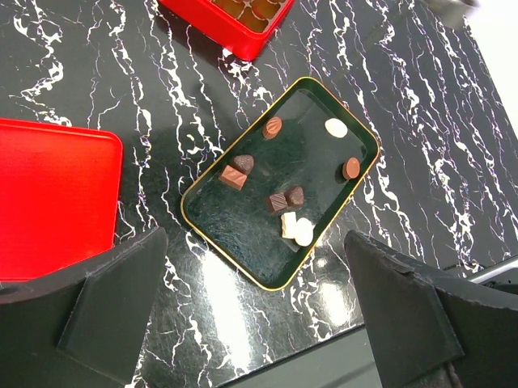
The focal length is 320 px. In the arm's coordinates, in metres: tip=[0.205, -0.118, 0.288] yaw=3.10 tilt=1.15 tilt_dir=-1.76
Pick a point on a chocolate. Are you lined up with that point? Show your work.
Chocolate: pixel (231, 177)
Going straight down, the gripper lands at: (188, 265)
Offset right in the picture ≈ 0.046 m
Offset up in the picture ≈ 0.119 m
Picture right, in the arm's axes = (cos(yaw), sin(yaw)) = (cos(3.10), sin(3.10)) = (-0.999, 0.042)
Picture up, in the arm's axes = (-sin(yaw), cos(yaw)) = (-0.042, -0.999)
Move = offset right * picture right + offset up * picture up = 0.046 * (-0.999, 0.042) + 0.119 * (-0.042, -0.999) = (-0.051, -0.117) m
New position = tip + move = (0.205, -0.118) + (-0.051, -0.117) = (0.154, -0.235) m
Distance to move = sqrt((-0.051)^2 + (-0.117)^2) = 0.128 m
Lined up (within 0.02 m)? 0.128 >= 0.02, so no
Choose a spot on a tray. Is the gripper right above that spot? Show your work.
Tray: pixel (304, 157)
Going straight down, the gripper lands at: (188, 265)
Offset right in the picture ≈ 0.166 m
Offset up in the picture ≈ 0.171 m
Picture right, in the arm's axes = (cos(yaw), sin(yaw)) = (cos(3.10), sin(3.10)) = (-0.999, 0.042)
Picture up, in the arm's axes = (-sin(yaw), cos(yaw)) = (-0.042, -0.999)
Move = offset right * picture right + offset up * picture up = 0.166 * (-0.999, 0.042) + 0.171 * (-0.042, -0.999) = (-0.173, -0.164) m
New position = tip + move = (0.205, -0.118) + (-0.173, -0.164) = (0.032, -0.282) m
Distance to move = sqrt((-0.173)^2 + (-0.164)^2) = 0.238 m
Lined up (within 0.02 m)? 0.238 >= 0.02, so no
